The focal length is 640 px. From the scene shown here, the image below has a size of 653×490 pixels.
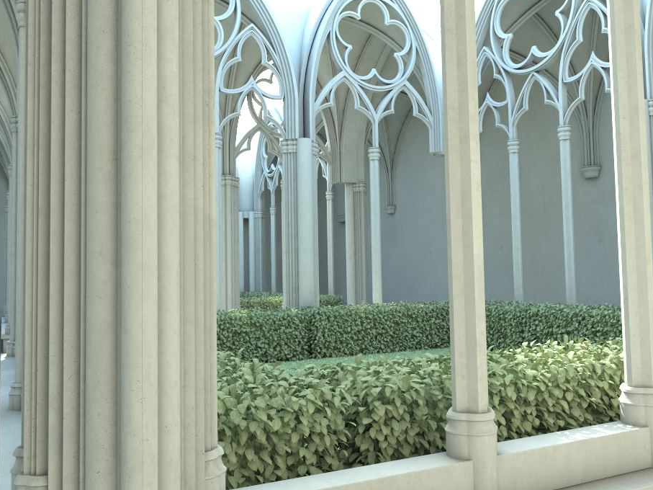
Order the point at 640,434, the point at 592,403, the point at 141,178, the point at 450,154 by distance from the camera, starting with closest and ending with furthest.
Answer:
the point at 141,178
the point at 450,154
the point at 640,434
the point at 592,403

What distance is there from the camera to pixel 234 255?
1619cm

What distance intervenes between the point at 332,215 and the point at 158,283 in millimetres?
17199

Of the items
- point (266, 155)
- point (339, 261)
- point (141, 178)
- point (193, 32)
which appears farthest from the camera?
point (339, 261)

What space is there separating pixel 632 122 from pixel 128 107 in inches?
117

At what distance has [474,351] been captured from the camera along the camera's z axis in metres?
3.13

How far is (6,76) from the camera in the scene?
13.8 meters

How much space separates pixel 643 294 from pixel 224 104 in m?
13.7

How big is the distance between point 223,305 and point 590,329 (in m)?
9.14

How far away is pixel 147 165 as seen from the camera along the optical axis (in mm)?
2230

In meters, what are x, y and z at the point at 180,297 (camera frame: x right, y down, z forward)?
(-0.55, 0.20, 2.42)

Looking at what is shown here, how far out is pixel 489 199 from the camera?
19.2m

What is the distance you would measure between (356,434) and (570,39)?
9.91m

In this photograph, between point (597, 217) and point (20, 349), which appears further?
point (597, 217)

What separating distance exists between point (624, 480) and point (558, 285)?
1412 centimetres

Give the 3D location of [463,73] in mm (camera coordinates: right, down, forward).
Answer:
(689, -862, 3200)

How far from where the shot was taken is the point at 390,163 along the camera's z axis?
23.8 meters

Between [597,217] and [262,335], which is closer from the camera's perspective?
[262,335]

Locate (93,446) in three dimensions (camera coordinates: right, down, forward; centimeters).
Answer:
(-80, 69, 220)

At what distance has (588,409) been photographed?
4.11 m

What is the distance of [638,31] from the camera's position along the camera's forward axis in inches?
150

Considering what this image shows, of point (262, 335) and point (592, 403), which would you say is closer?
point (592, 403)

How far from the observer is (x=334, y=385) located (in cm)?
369
